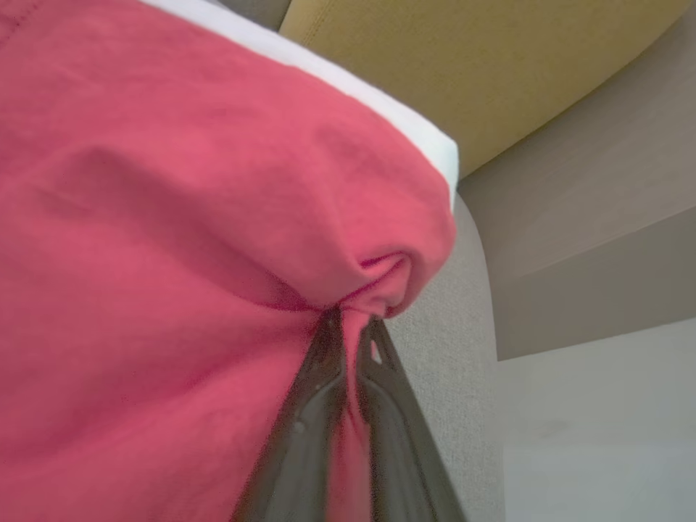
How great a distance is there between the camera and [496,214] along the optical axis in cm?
46.7

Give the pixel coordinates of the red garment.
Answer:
(135, 254)

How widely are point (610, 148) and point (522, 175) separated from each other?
0.096m

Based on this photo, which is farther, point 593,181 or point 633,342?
point 633,342

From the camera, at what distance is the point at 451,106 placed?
41.9 centimetres

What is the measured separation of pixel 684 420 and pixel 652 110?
380 millimetres

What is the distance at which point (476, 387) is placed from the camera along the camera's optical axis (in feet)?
1.074

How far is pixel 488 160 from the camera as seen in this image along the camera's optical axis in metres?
0.485

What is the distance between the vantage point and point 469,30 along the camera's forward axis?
0.352 metres

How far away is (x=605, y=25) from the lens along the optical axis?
1.115 feet

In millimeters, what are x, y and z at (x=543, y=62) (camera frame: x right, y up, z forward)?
(197, 200, 371)

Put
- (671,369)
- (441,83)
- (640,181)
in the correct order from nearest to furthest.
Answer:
(640,181) → (441,83) → (671,369)

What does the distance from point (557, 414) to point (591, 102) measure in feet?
1.446

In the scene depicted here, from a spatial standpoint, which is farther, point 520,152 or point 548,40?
point 520,152

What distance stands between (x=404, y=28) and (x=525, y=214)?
0.242 m

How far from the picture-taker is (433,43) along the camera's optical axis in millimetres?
366

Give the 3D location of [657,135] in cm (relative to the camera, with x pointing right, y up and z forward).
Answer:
(29.3, 11.9, 34.0)

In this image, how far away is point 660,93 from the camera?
34.9cm
